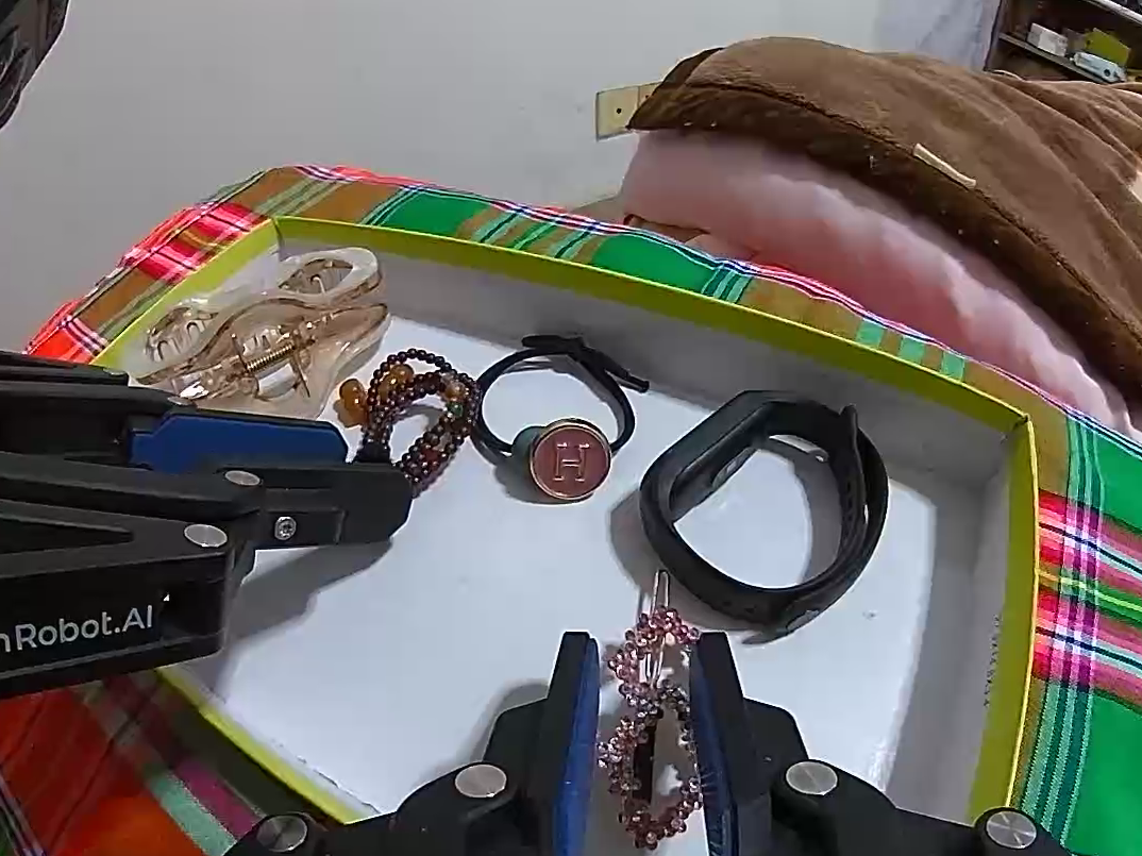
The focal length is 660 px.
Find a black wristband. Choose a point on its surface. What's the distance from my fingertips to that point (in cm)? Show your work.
Where the fingertips would meet: pixel (644, 670), depth ≈ 12.9 cm
Black wristband: pixel (687, 474), depth ≈ 15.6 cm
Ahead = object depth - fingertip depth = 15.6 - 12.9 = 2.7 cm
Right of the fingertips ≈ 1.0 cm
Down from the fingertips ≈ -4.0 cm
Straight-line distance = √(ahead² + right² + down²) = √(2.7² + 1.0² + (-4.0)²) = 4.9 cm
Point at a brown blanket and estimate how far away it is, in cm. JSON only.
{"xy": [1119, 205], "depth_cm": 35.1}
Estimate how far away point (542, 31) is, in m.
0.827
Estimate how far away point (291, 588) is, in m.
0.151
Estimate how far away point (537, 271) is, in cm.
19.3
